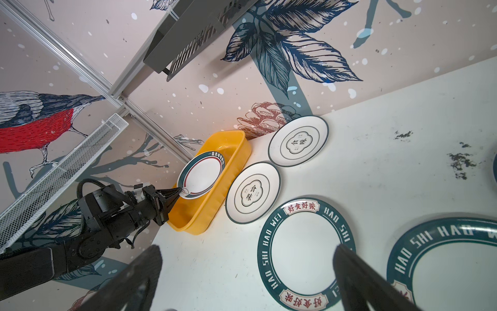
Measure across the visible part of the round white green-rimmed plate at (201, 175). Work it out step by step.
Physical size ≈ 18.0 cm
Edges: (183, 197), (217, 152)
Size in the image = √((217 - 183)² + (197 - 152)²) = 56 px
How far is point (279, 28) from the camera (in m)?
0.419
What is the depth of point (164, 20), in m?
0.411
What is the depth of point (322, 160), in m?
0.422
